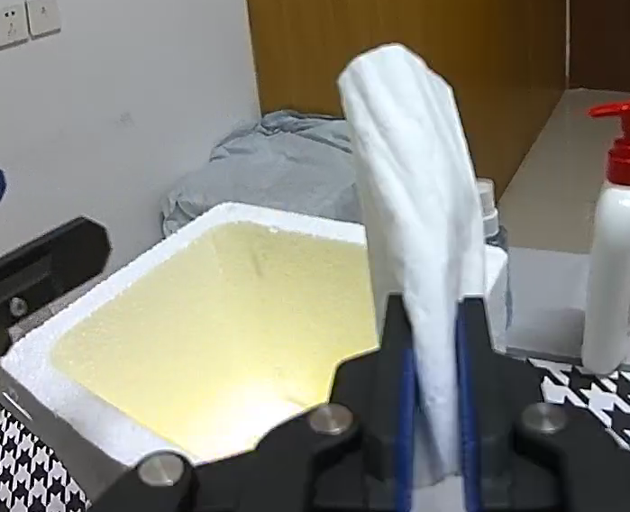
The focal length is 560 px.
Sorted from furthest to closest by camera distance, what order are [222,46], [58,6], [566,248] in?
[566,248]
[222,46]
[58,6]

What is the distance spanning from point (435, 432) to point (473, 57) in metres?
1.817

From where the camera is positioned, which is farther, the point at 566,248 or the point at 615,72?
the point at 615,72

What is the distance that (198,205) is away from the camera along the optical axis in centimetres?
136.5

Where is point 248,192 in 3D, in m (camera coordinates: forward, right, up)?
(1.351, -0.165, 0.152)

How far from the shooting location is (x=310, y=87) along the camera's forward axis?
1.614m

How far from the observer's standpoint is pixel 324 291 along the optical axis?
30.8 centimetres

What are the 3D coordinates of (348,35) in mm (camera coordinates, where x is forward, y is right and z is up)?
(1454, 80, 609)

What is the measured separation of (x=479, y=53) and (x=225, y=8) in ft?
2.854

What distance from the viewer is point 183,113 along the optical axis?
147.9cm

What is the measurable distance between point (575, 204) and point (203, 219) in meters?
2.123

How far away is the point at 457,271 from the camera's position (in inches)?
4.23

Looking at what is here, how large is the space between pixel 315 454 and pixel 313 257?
0.228 metres

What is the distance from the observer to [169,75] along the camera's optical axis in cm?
139.9

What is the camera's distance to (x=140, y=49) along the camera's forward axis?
1294mm

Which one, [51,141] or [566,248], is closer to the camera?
[51,141]

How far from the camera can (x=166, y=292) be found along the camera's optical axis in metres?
0.292

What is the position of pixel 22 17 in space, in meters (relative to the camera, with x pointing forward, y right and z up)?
(1.000, -0.665, 0.470)

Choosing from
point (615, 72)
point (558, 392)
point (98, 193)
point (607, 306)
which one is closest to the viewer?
point (607, 306)

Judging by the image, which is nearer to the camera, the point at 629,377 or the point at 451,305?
the point at 451,305

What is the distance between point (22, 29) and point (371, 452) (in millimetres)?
1242

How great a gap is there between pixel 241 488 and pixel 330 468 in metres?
0.013

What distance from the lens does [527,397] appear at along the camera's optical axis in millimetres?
83
